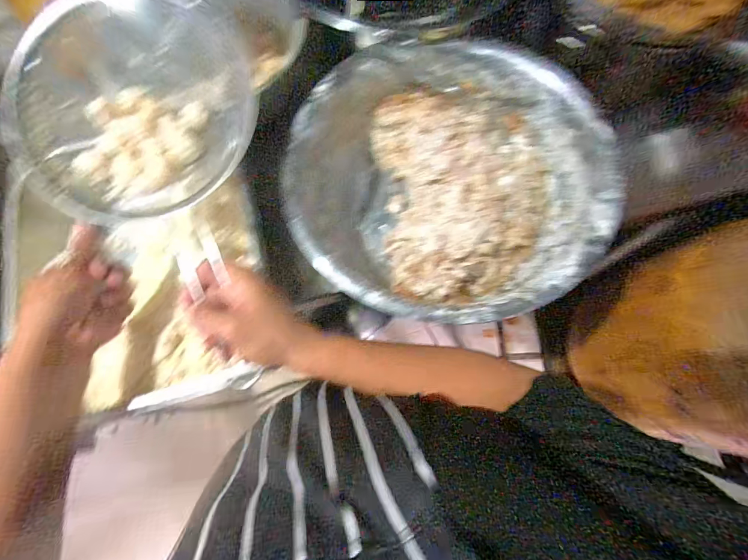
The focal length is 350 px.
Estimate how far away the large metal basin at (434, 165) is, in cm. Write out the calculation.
Endpoints: (281, 184), (626, 184)
Real size ≈ 41.9 cm
Size in pixels = 626 - 281 = 345 px
Distance from the camera = focal length × real size / size in pixels = 350 × 41.9 / 345 = 42.5 cm
